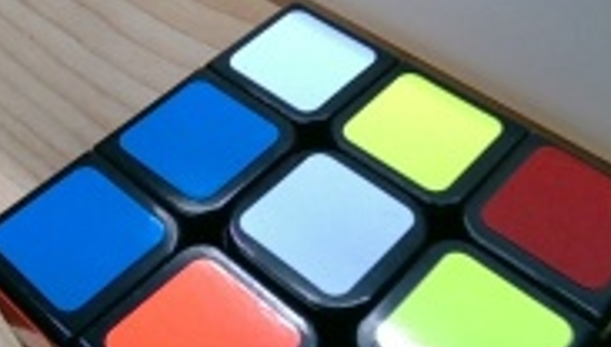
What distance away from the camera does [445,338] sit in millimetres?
63

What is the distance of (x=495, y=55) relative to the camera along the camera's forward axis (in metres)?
0.143

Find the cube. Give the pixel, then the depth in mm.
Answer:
(328, 228), 71 mm

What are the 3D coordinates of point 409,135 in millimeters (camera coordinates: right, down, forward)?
(11, -4, 79)

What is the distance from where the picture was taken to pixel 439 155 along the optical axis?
0.254 ft

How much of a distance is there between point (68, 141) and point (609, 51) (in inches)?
4.26

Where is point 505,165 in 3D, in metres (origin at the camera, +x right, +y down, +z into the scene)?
(0.020, -0.001, 0.077)

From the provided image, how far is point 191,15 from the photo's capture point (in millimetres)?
186

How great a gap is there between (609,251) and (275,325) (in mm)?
32

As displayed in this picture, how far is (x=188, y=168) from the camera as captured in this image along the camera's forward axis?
75 mm

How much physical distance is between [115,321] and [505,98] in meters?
0.106

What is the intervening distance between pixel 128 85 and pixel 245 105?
0.096 m

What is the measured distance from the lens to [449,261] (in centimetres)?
6.9

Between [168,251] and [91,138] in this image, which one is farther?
[91,138]

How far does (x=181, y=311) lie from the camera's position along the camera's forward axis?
64 mm

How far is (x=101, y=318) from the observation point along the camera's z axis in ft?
0.208

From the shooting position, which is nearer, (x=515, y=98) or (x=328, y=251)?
(x=328, y=251)

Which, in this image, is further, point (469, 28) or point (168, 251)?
point (469, 28)
